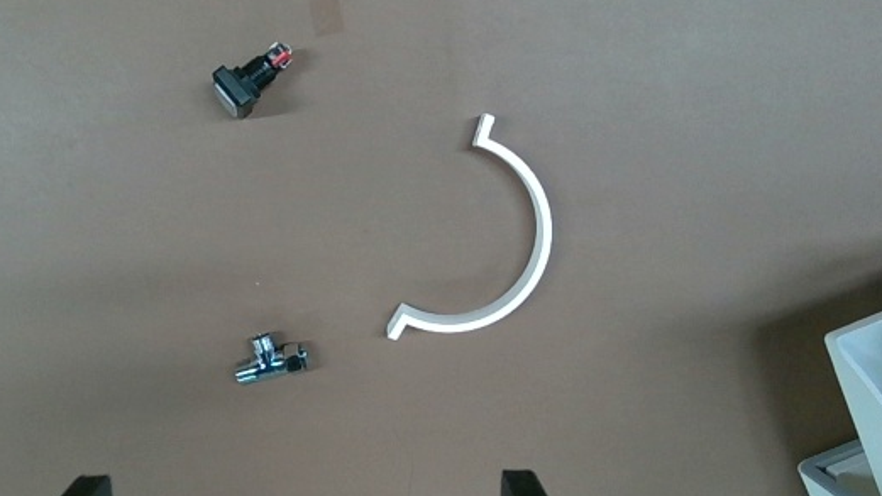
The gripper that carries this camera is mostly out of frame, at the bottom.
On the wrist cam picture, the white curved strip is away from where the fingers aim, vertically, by 30mm up.
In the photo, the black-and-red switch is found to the left of the gripper.
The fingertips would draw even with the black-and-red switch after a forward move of 340mm.
